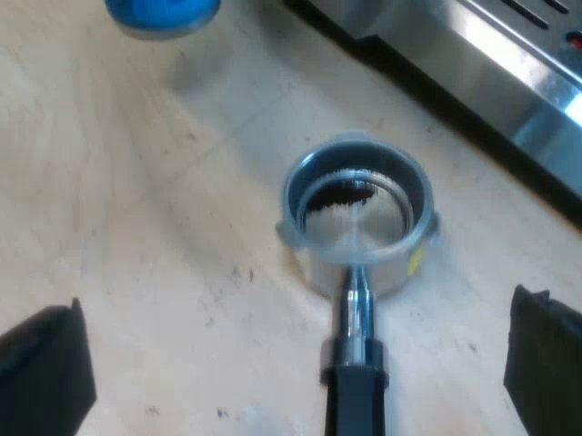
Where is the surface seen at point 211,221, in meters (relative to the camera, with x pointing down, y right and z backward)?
(-0.003, -0.040, -0.252)

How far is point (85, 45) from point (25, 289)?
0.137 metres

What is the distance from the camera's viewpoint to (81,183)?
0.257 m

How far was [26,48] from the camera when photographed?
292mm

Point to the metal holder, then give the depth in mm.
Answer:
[359,213], 246 mm

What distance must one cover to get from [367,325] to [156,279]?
0.092 m

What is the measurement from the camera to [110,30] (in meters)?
0.301

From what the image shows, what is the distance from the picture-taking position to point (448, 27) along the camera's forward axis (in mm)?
246

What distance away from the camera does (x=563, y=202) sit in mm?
265

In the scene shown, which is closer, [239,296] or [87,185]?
[239,296]

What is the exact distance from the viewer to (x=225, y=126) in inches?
10.90

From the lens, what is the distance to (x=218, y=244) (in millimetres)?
246

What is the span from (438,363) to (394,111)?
0.131 meters

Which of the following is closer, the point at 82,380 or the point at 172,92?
the point at 82,380

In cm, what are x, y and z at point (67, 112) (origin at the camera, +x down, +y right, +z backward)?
(-5.7, -11.4, -27.5)

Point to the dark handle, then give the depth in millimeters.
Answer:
[355,400], 193 millimeters

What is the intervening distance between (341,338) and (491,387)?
67mm

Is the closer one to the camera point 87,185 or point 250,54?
point 87,185

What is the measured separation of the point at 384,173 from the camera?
0.237 meters
